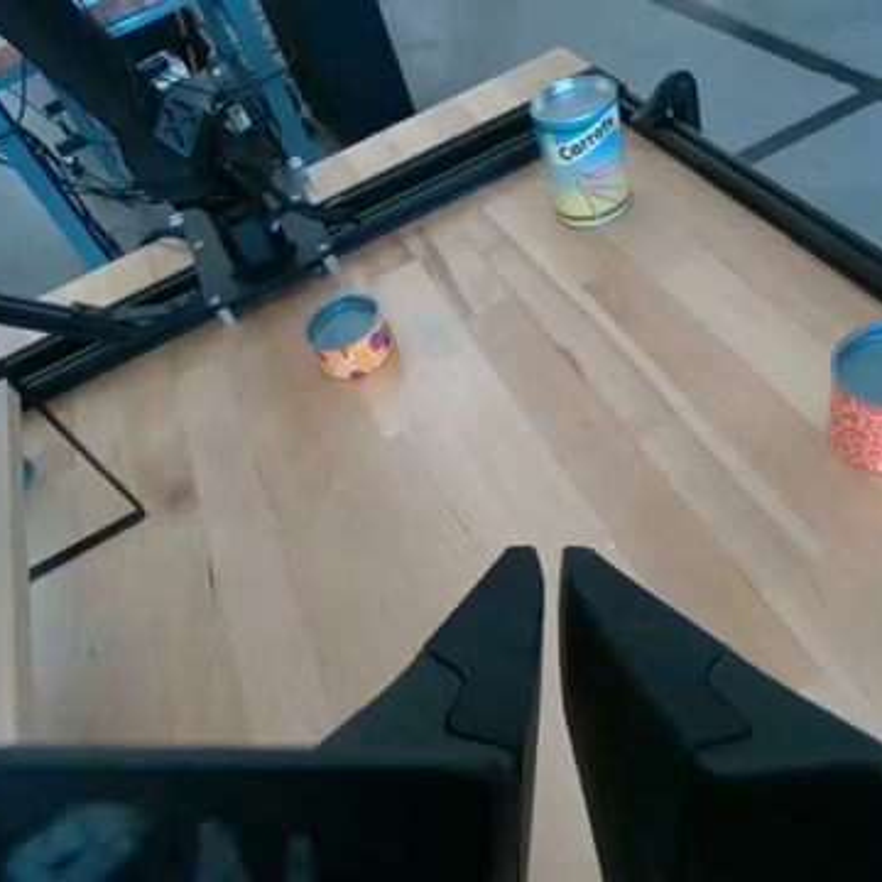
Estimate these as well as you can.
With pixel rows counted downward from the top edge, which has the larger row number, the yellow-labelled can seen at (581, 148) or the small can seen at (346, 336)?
The small can.
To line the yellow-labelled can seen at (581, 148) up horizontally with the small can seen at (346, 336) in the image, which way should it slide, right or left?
Left.
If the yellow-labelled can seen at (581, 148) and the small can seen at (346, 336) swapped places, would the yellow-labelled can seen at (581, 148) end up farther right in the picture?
No.
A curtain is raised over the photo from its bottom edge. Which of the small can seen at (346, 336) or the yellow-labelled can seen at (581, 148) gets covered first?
The small can.
